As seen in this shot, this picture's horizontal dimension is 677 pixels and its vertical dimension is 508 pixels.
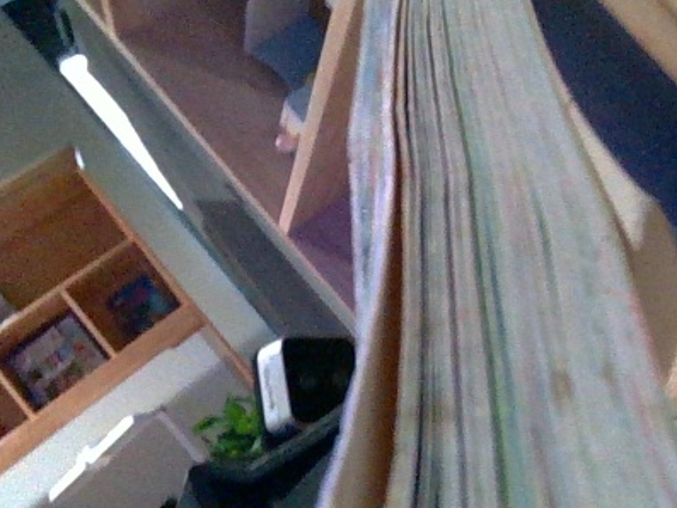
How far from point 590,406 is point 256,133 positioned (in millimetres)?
799

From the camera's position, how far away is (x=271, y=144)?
833 mm

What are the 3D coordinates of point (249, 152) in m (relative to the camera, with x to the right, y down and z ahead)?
(-0.105, -0.119, 0.827)

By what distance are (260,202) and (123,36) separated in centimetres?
26.7

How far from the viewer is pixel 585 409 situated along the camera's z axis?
0.06 meters

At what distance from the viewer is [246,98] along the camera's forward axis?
84.7 centimetres

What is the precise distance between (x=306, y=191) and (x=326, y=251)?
11.0 centimetres

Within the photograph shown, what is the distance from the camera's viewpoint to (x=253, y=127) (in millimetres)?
837

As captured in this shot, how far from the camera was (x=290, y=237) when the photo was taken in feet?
2.66

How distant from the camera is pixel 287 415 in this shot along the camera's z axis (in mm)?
281

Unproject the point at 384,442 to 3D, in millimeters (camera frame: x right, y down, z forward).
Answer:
(5, 19, 65)

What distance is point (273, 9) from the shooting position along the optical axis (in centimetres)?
79.3

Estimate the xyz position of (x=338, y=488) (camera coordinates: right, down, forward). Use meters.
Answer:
(0.000, 0.023, 0.064)

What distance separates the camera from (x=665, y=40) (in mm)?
268

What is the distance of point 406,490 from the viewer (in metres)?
0.06
